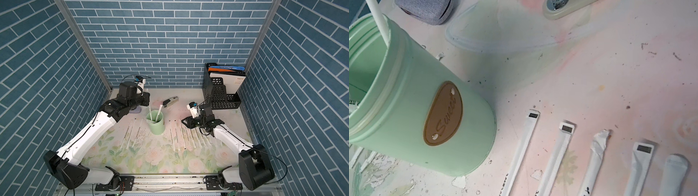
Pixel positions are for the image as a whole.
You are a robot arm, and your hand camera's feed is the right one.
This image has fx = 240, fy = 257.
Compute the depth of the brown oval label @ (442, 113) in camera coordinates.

21.9 centimeters

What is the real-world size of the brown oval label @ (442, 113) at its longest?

5.7 centimeters

